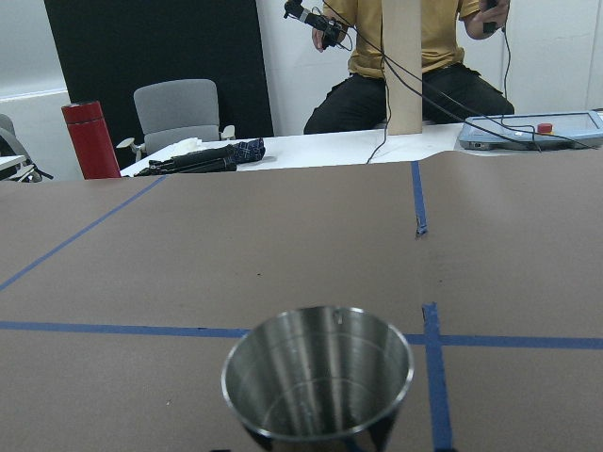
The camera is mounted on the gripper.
Please compute the straight-line distance between the surface at (221,93) and the surface at (522,35). In metres, please. ~1.58 metres
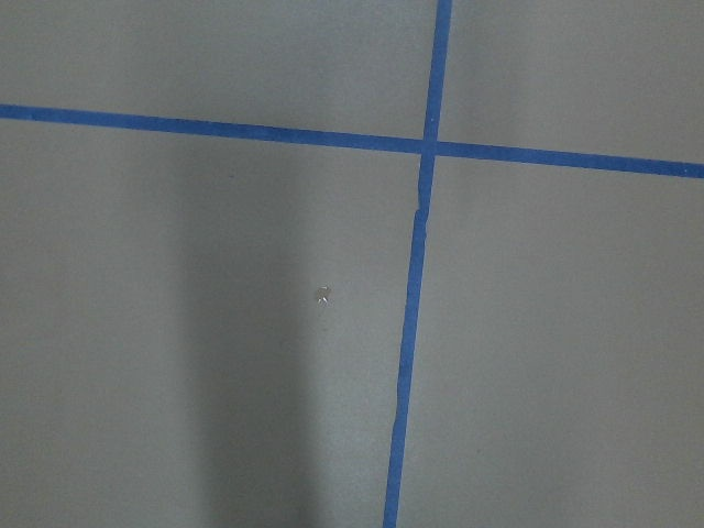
Please compute the straight-line distance between the surface at (518,157) and the surface at (206,22). In metres, please. ~0.24 metres
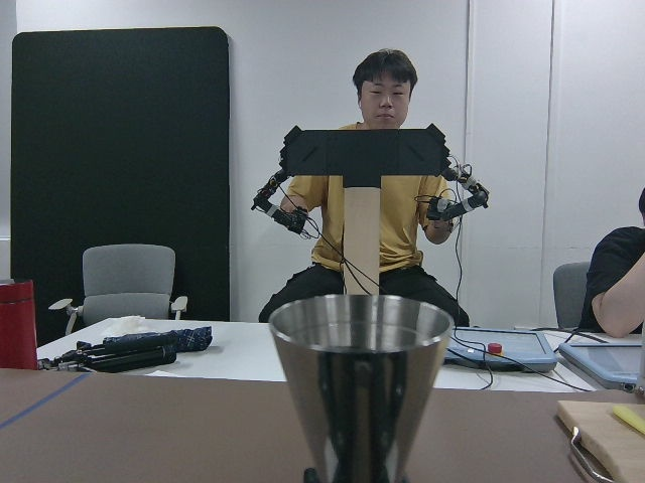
Please compute the straight-line distance between the surface at (191,36) and the surface at (254,332). In metres, please. ~1.79 metres
